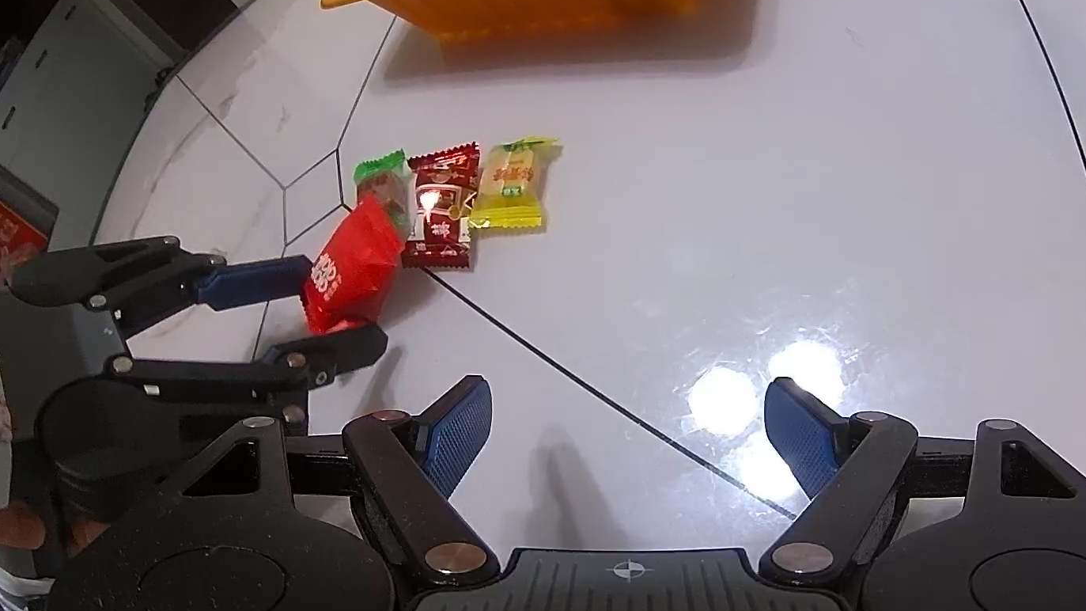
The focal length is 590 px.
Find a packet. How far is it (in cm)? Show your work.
Position in the image: (508, 199)
Endpoints: (506, 228), (521, 139)
Apparent size = √((521 - 506)² + (228 - 139)²) = 90 px
Actual size ≈ 3.8 cm
Depth = focal length × actual size / apparent size = 590 × 3.8 / 90 = 24.9 cm
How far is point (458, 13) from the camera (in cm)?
28.8
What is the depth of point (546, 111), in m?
0.266
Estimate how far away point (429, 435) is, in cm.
9.5
